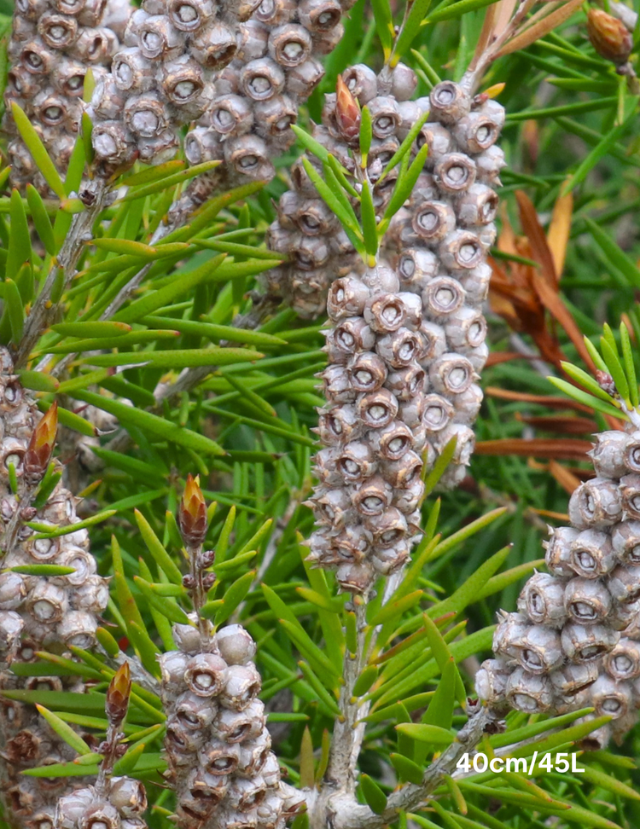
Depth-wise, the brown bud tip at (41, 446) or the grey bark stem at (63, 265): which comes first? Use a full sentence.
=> Between the brown bud tip at (41, 446) and the grey bark stem at (63, 265), the one that comes first in depth is the brown bud tip.
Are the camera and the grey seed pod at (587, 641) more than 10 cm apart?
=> Yes.
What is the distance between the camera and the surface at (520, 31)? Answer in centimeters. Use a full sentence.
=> Seen from the camera, the surface at (520, 31) lies at a depth of 20.4 cm.
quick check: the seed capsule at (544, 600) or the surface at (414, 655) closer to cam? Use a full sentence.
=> Depth-wise, of the seed capsule at (544, 600) and the surface at (414, 655), the nearer is the seed capsule at (544, 600).
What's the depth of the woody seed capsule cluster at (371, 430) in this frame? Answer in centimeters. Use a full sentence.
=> The distance between the camera and the woody seed capsule cluster at (371, 430) comes out to 16.8 cm.
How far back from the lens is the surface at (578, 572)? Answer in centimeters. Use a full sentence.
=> From the lens, the surface at (578, 572) is about 16.0 cm away.
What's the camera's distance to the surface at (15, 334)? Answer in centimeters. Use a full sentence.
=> The distance between the camera and the surface at (15, 334) comes out to 18.3 cm.
